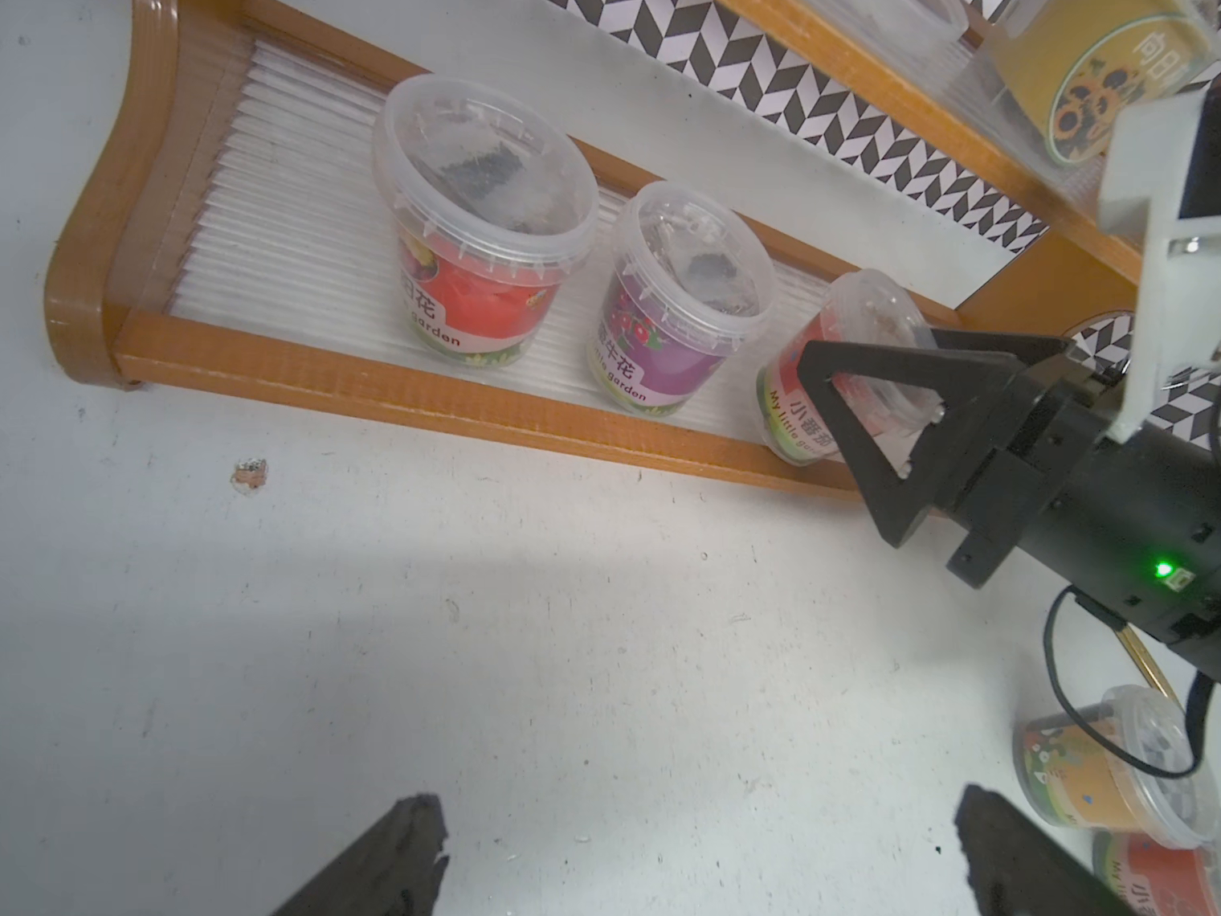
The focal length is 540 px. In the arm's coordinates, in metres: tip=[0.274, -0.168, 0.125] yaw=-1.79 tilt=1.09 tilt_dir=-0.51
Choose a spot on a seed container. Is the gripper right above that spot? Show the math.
Seed container: at (789, 416)
Spot straight below the gripper: (516, 829)
Offset right in the image ≈ 0.094 m
Offset up in the image ≈ 0.161 m
Image right, in the arm's axes = (cos(yaw), sin(yaw)) = (cos(-1.79), sin(-1.79)) = (-0.217, -0.976)
Image up, in the arm's axes = (-sin(yaw), cos(yaw)) = (0.976, -0.217)
Move = offset right × image right + offset up × image up = 0.094 × (-0.217, -0.976) + 0.161 × (0.976, -0.217) = (0.137, -0.127) m
New position = tip + move = (0.274, -0.168) + (0.137, -0.127) = (0.411, -0.295) m
Distance to move = √(0.137² + (-0.127)²) = 0.187 m
Lined up (within 0.02 m)? 0.187 ≥ 0.02, so no
